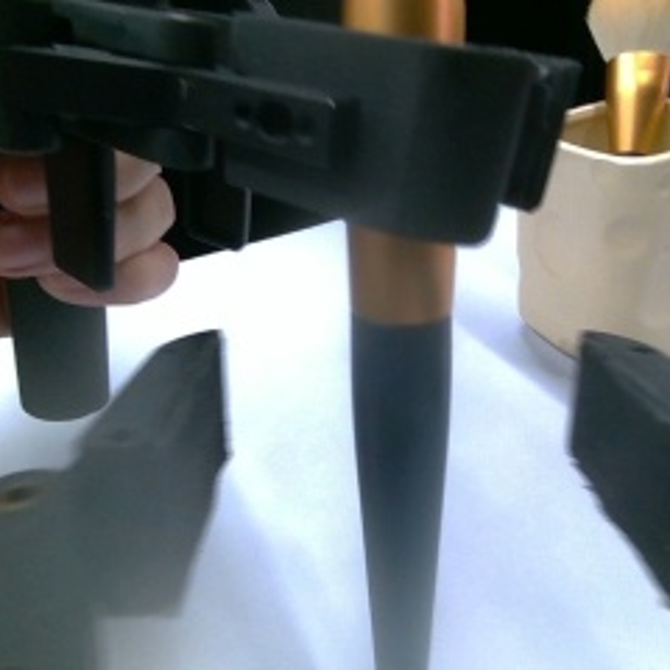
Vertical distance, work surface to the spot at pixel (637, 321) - 3 cm
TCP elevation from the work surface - 12 cm
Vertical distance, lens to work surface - 19 cm
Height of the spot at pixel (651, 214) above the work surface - 9 cm
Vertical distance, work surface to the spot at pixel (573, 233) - 7 cm
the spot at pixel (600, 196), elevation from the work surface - 9 cm
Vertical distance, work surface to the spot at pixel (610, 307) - 4 cm
